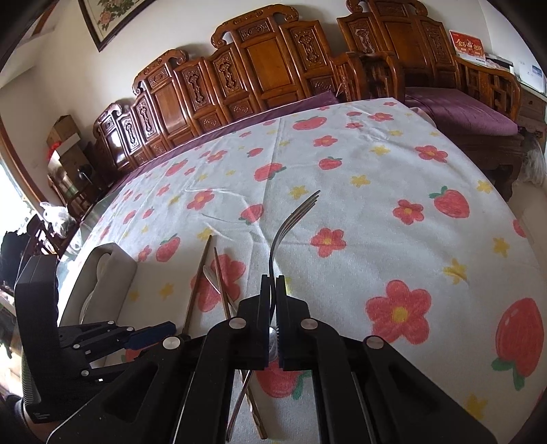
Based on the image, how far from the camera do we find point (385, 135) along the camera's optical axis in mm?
298

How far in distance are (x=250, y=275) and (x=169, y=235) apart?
0.18 metres

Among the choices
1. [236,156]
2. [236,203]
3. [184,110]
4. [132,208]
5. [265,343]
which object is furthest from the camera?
[184,110]

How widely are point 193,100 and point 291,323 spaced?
140.1cm

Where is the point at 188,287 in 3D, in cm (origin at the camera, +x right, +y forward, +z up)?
(-9.6, 22.4, -6.6)

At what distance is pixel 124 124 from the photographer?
1.22m

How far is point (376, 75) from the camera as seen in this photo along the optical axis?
0.57m

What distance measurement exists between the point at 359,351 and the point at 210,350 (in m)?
0.06

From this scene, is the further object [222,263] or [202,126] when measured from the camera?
[202,126]

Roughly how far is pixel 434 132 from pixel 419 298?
319 millimetres

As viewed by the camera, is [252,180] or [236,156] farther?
[236,156]

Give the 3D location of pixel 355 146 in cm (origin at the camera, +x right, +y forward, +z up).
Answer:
(13.5, 30.2, 13.6)

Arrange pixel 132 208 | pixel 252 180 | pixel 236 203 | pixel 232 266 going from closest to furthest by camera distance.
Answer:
pixel 232 266 → pixel 236 203 → pixel 252 180 → pixel 132 208

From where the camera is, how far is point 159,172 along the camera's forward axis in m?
0.59

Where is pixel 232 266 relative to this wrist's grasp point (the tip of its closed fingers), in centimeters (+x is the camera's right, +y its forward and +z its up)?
(-4.4, 9.4, -0.3)

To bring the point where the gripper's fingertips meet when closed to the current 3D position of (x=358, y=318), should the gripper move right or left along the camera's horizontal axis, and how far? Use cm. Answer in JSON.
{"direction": "right", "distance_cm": 6.5}

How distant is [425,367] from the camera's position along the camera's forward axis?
0.10 meters

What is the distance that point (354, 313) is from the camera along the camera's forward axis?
147mm

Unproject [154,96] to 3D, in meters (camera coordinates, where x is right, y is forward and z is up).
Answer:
(-0.814, 1.071, 0.930)

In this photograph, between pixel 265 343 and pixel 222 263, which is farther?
pixel 222 263

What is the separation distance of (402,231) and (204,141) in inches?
42.57

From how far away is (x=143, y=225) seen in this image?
1.245 feet

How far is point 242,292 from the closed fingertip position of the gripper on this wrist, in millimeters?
78

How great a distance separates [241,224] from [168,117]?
1350mm

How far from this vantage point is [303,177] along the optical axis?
0.29 meters

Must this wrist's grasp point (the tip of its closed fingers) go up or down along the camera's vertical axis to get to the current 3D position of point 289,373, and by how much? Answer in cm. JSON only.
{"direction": "down", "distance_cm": 7.1}

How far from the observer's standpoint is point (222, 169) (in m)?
0.40
